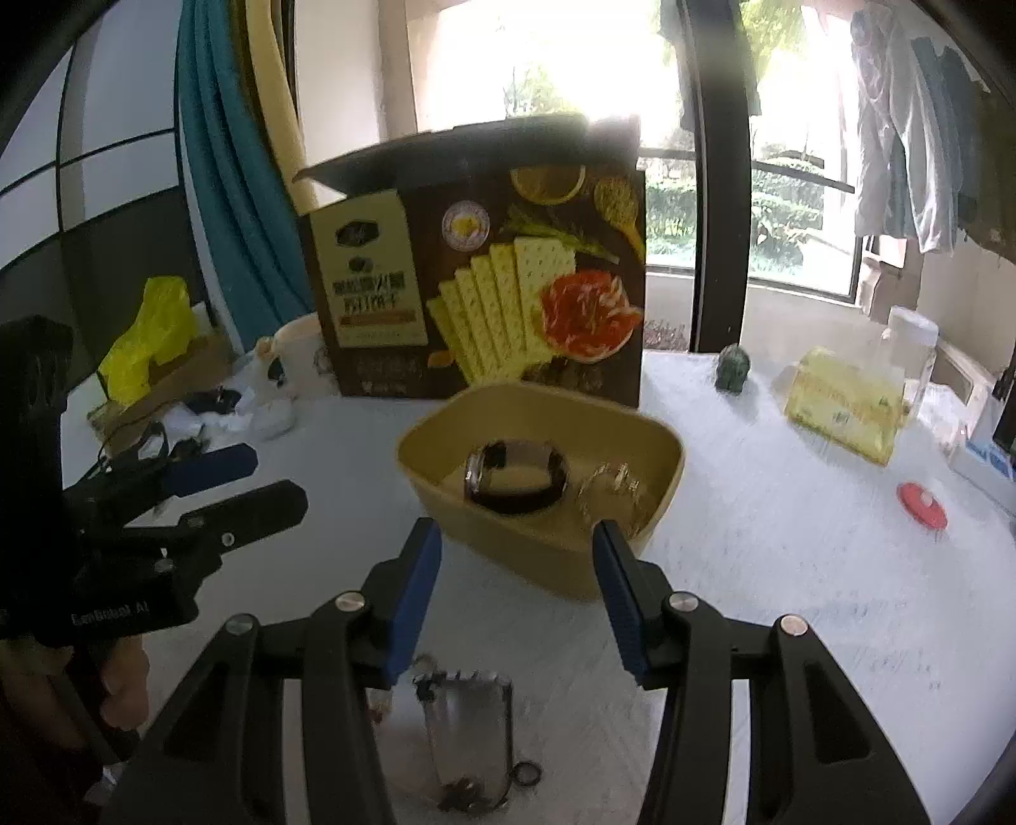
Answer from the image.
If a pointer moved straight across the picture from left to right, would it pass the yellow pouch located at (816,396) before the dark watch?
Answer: no
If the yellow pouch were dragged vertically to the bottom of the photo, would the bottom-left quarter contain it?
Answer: no
